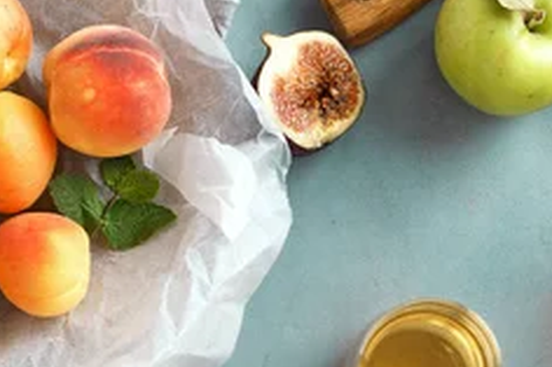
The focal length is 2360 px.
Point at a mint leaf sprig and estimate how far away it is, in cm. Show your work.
Pixel: (113, 204)
Edge pixels: (50, 188), (176, 216)
Size in pixels = √((176 − 50)² + (216 − 188)²) = 129 px
True size ≈ 6.0 cm
Depth = focal length × true size / size in pixels = 2360 × 6.0 / 129 = 109.8 cm
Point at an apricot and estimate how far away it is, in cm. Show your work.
Pixel: (108, 89)
Edge pixels: (94, 26), (120, 155)
Size in pixels = √((120 − 94)² + (155 − 26)²) = 132 px
True size ≈ 5.9 cm
Depth = focal length × true size / size in pixels = 2360 × 5.9 / 132 = 105.5 cm
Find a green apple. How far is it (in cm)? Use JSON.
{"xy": [513, 38], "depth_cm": 111.7}
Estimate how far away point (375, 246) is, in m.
1.174
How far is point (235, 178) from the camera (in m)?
1.096
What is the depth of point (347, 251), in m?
1.172
